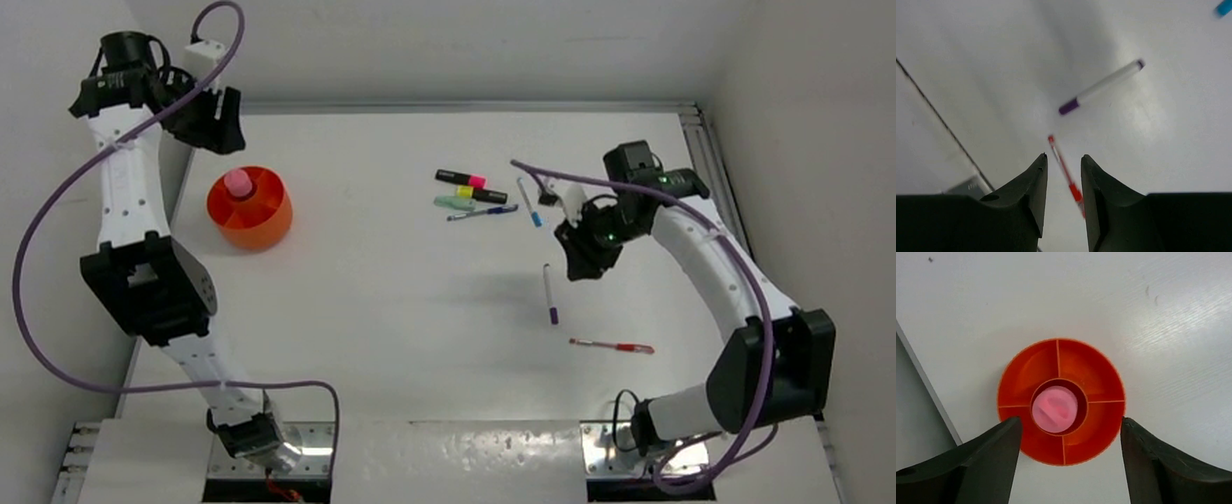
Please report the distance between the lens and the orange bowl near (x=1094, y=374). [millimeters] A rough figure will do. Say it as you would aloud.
three hundred thirty-four millimetres
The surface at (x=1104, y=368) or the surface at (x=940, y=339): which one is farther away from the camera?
the surface at (x=940, y=339)
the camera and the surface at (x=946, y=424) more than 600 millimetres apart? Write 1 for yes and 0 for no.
0
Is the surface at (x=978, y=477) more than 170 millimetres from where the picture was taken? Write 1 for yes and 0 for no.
0
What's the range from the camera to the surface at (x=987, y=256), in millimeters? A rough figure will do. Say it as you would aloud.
three hundred ninety-six millimetres
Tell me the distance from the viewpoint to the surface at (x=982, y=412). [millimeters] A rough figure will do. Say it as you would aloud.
four hundred ten millimetres
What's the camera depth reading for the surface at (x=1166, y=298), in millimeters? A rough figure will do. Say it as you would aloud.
three hundred eighty-one millimetres
